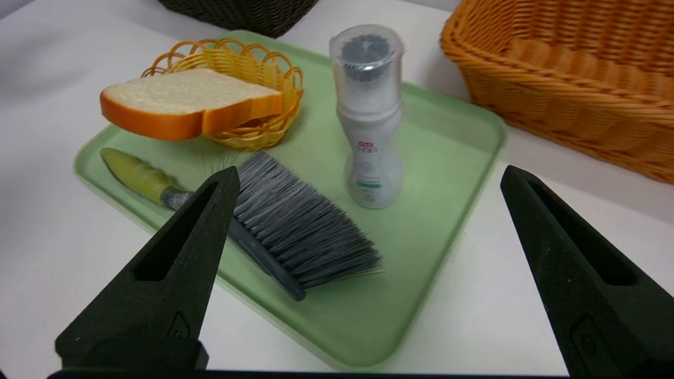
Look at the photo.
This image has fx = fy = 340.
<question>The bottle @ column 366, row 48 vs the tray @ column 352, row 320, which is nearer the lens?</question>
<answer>Looks like the bottle.</answer>
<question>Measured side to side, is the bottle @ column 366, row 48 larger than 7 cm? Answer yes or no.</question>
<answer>no</answer>
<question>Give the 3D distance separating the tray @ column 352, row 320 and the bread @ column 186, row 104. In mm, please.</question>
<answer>Straight line: 211 mm.</answer>
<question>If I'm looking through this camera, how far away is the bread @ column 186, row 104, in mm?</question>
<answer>Close to 271 mm.</answer>
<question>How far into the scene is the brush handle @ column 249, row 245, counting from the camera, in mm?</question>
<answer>Approximately 244 mm.</answer>
